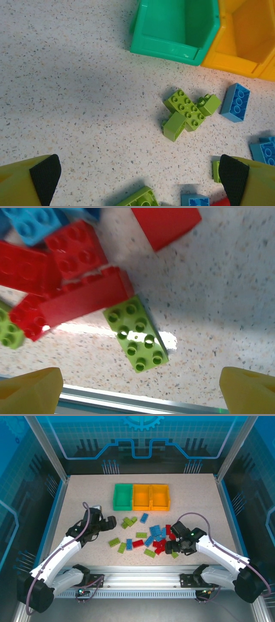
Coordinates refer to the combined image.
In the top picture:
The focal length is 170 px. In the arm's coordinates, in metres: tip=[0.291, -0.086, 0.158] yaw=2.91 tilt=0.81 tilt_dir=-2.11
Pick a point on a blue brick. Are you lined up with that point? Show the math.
Blue brick: pixel (235, 101)
Spot straight below the gripper: (107, 157)
Error right in the image ≈ 0.211 m
Error up in the image ≈ 0.091 m
Image right, in the arm's axes = (cos(yaw), sin(yaw)) = (cos(2.91), sin(2.91)) = (-0.973, 0.230)
Image up, in the arm's axes = (-sin(yaw), cos(yaw)) = (-0.230, -0.973)
Move = error right × image right + error up × image up = 0.211 × (-0.973, 0.230) + 0.091 × (-0.230, -0.973) = (-0.226, -0.040) m
New position = tip + move = (0.291, -0.086) + (-0.226, -0.040) = (0.065, -0.126) m
Distance to move = √((-0.226)² + (-0.040)²) = 0.230 m
Lined up (within 0.02 m)? 0.230 ≥ 0.02, so no
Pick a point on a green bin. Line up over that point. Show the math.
Green bin: pixel (172, 26)
Spot straight below the gripper: (107, 157)
Error right in the image ≈ 0.108 m
Error up in the image ≈ 0.238 m
Image right, in the arm's axes = (cos(yaw), sin(yaw)) = (cos(2.91), sin(2.91)) = (-0.973, 0.230)
Image up, in the arm's axes = (-sin(yaw), cos(yaw)) = (-0.230, -0.973)
Move = error right × image right + error up × image up = 0.108 × (-0.973, 0.230) + 0.238 × (-0.230, -0.973) = (-0.160, -0.207) m
New position = tip + move = (0.291, -0.086) + (-0.160, -0.207) = (0.131, -0.293) m
Distance to move = √((-0.160)² + (-0.207)²) = 0.262 m
Lined up already (within 0.02 m)? 0.262 ≥ 0.02, so no
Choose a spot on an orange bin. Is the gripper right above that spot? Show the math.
Orange bin: pixel (240, 38)
Spot straight below the gripper: (107, 157)
Error right in the image ≈ 0.260 m
Error up in the image ≈ 0.235 m
Image right, in the arm's axes = (cos(yaw), sin(yaw)) = (cos(2.91), sin(2.91)) = (-0.973, 0.230)
Image up, in the arm's axes = (-sin(yaw), cos(yaw)) = (-0.230, -0.973)
Move = error right × image right + error up × image up = 0.260 × (-0.973, 0.230) + 0.235 × (-0.230, -0.973) = (-0.307, -0.169) m
New position = tip + move = (0.291, -0.086) + (-0.307, -0.169) = (-0.016, -0.255) m
Distance to move = √((-0.307)² + (-0.169)²) = 0.350 m
Lined up (within 0.02 m)? 0.350 ≥ 0.02, so no
